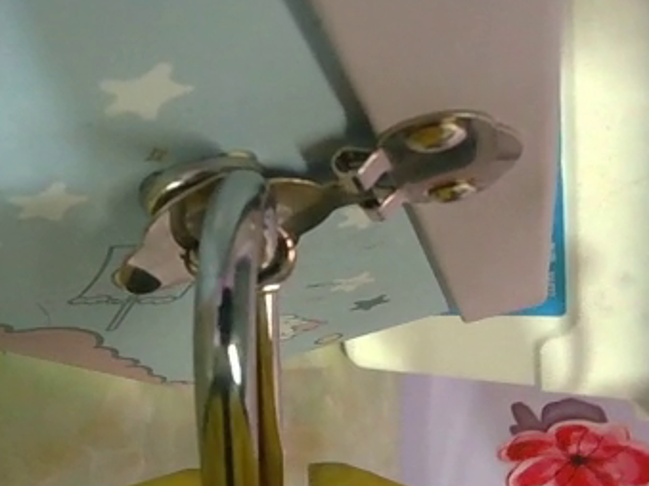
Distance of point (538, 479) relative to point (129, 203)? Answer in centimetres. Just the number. 61.4
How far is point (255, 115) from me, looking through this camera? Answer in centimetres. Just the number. 6.4
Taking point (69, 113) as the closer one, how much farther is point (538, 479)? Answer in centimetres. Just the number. 56.7
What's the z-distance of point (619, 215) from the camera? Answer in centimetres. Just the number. 33.5
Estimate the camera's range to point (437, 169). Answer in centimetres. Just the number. 7.6
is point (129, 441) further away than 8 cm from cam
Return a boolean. true
